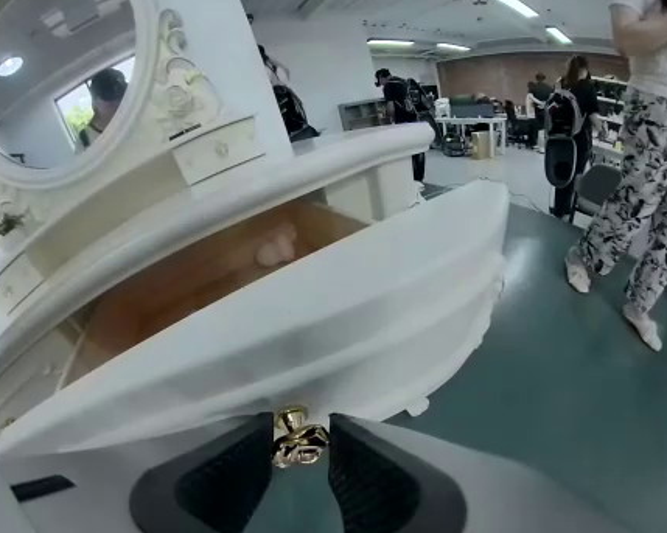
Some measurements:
(1) How far is the spot at pixel [204, 139] from where the picture was taken? Report lengths in m. Just the number.
Solution: 0.370
(2) Let me know the depth of the gold knob at [299, 438]. Report lengths in m. Just the number.
Solution: 0.090
(3) Which is farther away in this picture, the spot at pixel [417, 137] or the spot at pixel [224, 154]?
Solution: spot at pixel [224, 154]
(4) Would you say the spot at pixel [476, 148] is behind the spot at pixel [179, 482], depth-wise, from the camera's view?
Solution: yep
